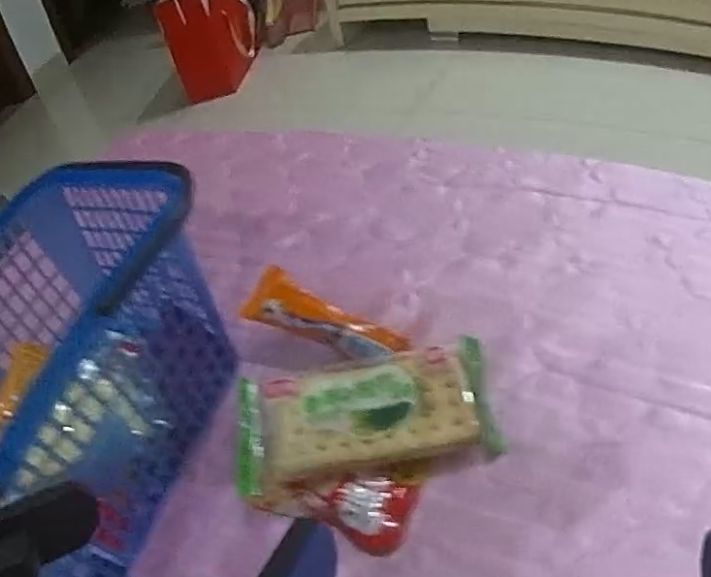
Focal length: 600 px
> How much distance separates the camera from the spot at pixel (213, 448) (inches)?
It's 12.6 in away.
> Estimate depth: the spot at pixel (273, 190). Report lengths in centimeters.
I'd say 47.4 cm.
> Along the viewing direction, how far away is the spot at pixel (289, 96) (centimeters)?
The camera is 156.1 cm from the spot at pixel (289, 96).
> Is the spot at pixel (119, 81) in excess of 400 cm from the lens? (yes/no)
no
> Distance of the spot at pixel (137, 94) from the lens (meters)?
I'd say 1.967 m.
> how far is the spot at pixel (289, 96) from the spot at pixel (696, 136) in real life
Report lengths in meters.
Somewhere around 1.028 m.
